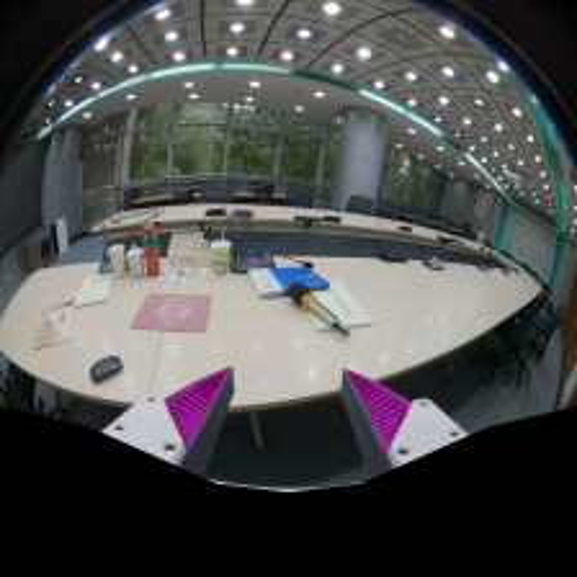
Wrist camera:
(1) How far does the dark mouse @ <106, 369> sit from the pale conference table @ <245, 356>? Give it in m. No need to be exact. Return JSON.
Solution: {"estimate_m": 0.4}
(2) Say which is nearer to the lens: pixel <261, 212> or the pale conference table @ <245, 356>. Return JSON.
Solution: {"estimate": "pale conference table @ <245, 356>"}
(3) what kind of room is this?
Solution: a large conference room
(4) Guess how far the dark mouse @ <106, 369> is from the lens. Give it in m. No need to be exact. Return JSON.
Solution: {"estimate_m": 0.4}
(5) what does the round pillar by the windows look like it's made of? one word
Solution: Concrete
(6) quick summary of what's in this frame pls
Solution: A fisheye view of a two-finger gripper with purple ribbed pads facing a pale conference table that holds a dark mouse, a pink mat, cups, a red bottle, papers, a blue-and-white book or box and a microphone with an orange band.
